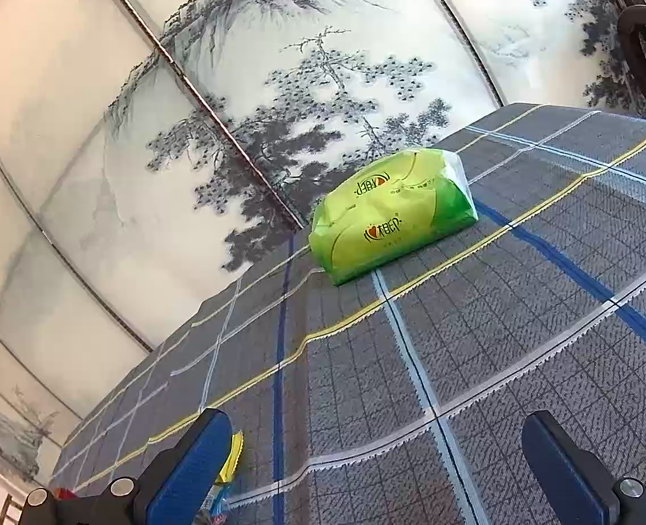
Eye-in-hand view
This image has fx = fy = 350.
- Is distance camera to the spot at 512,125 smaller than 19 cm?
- No
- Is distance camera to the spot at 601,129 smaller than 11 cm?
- No
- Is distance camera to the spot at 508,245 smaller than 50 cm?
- Yes
